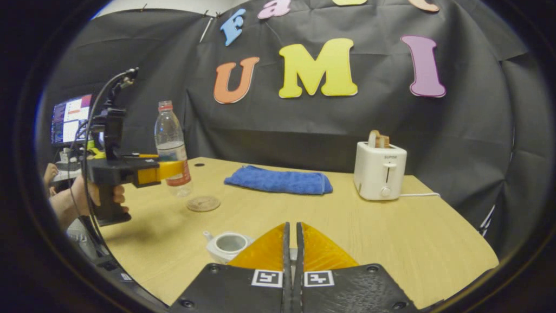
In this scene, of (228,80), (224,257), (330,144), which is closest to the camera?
(224,257)

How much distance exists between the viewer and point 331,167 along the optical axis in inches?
30.48

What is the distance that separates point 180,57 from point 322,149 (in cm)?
144.7

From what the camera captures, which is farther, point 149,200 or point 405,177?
point 405,177

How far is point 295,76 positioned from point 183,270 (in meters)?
0.897

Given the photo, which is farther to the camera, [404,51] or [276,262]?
[404,51]

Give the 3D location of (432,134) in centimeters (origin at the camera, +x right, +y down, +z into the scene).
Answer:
(59.8, -10.3, 49.9)

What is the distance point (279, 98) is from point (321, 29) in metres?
0.476

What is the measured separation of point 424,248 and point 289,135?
74.5 cm

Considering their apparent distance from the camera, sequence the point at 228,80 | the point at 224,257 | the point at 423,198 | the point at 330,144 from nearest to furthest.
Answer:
1. the point at 224,257
2. the point at 423,198
3. the point at 330,144
4. the point at 228,80

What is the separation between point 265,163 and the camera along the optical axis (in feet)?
3.158

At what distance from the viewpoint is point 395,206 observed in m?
0.394

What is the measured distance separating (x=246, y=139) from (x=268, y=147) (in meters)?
0.155

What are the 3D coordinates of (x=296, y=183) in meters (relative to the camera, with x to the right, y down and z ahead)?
(0.058, 0.098, 0.563)

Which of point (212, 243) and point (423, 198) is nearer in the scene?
point (212, 243)

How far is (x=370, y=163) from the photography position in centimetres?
43.8

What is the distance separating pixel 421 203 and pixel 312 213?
33.8 centimetres

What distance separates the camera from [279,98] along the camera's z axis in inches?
33.43

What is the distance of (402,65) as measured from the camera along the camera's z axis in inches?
18.97

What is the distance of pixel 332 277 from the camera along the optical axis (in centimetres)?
6.2

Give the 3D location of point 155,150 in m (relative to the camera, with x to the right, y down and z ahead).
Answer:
(-0.959, -0.059, 1.144)

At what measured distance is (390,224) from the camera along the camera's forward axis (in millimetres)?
312

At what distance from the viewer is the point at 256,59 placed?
2.997 ft
